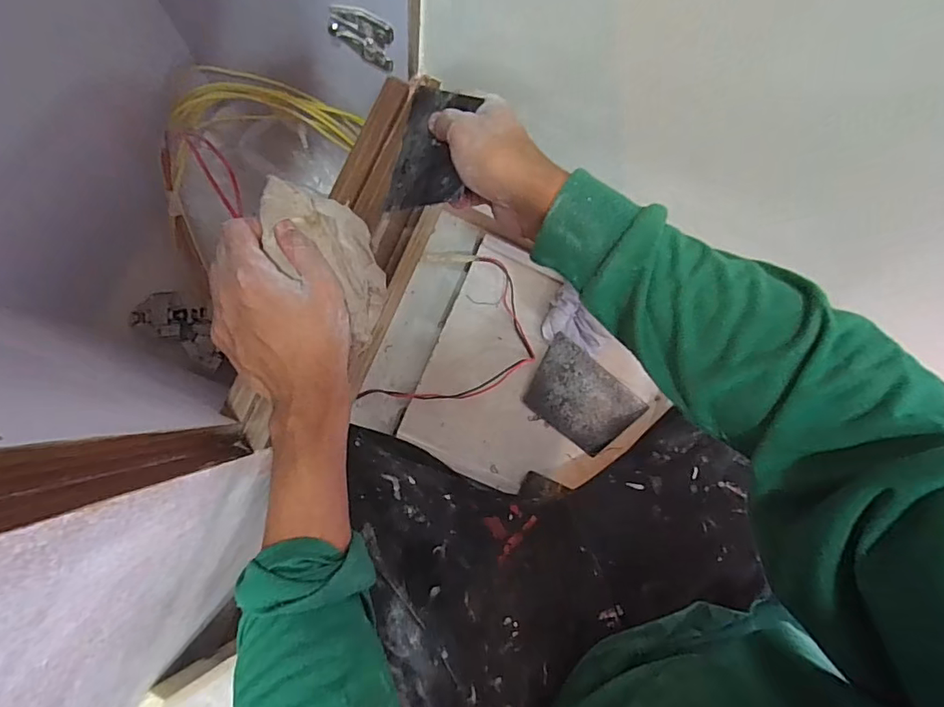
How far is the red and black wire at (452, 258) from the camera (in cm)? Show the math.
Opposite edges: (355, 399), (506, 268)
Physical span ≈ 24.7 cm
Span in the image = √((506 - 355)² + (399 - 268)²) = 200 px
Focal length ≈ 520 px
Depth = focal length × physical span / span in the image = 520 × 24.7 / 200 = 64.2 cm
